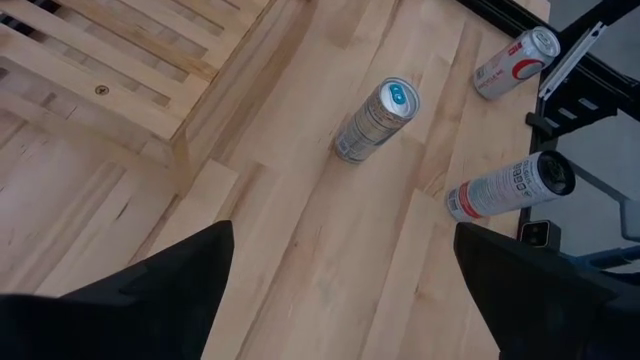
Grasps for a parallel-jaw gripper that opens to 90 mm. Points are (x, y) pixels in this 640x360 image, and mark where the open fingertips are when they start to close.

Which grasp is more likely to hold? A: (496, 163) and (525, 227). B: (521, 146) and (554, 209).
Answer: B

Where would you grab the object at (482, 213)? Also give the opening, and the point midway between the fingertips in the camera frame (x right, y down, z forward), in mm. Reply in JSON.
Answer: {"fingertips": [[519, 151], [546, 211]], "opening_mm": 79, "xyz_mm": [256, -3, 391]}

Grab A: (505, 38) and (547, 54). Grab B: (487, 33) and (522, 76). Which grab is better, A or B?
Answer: A

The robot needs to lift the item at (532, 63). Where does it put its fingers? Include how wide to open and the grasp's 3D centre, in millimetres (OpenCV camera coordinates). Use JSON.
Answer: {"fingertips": [[511, 34], [544, 76]], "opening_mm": 85, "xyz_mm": [329, -205, 512]}

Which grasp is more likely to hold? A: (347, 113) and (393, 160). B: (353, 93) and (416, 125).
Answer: B

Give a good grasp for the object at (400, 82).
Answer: [[363, 88], [407, 133]]

